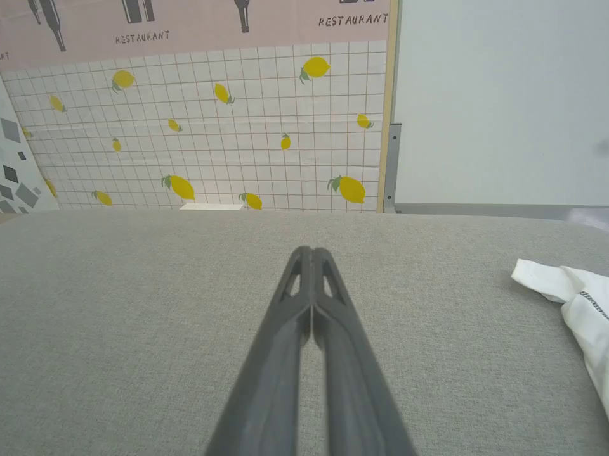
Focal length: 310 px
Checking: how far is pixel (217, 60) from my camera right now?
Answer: Depth: 867mm.
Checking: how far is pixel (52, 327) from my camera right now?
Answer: Depth: 302mm.
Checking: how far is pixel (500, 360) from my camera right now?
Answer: Depth: 247mm.
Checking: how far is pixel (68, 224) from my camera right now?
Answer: Depth: 519mm.
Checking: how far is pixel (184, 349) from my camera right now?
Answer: Depth: 271mm.
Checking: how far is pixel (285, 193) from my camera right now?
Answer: Depth: 1032mm.
